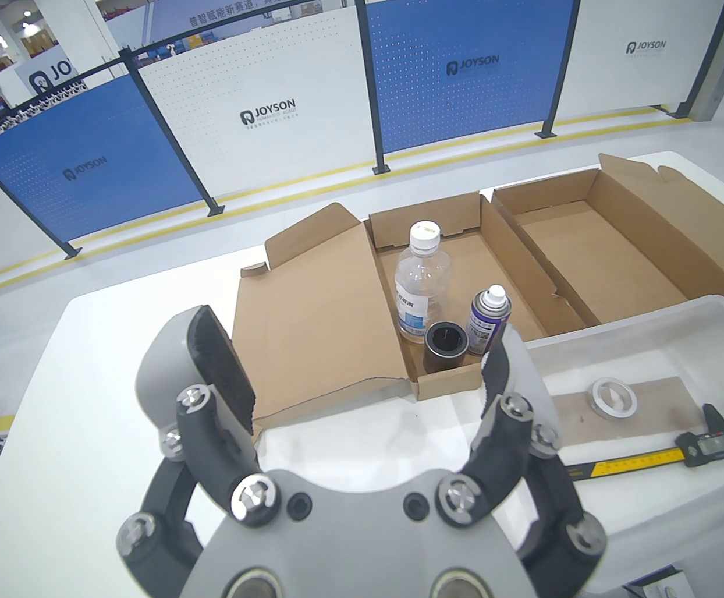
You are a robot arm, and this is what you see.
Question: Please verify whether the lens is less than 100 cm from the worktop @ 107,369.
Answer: Yes.

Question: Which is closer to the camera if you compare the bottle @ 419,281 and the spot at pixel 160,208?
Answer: bottle @ 419,281

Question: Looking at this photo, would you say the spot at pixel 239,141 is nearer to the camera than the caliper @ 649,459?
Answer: No.

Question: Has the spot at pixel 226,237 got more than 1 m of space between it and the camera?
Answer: Yes.

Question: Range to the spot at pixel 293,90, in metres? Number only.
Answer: 1.914

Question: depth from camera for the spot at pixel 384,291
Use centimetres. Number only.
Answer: 41.2

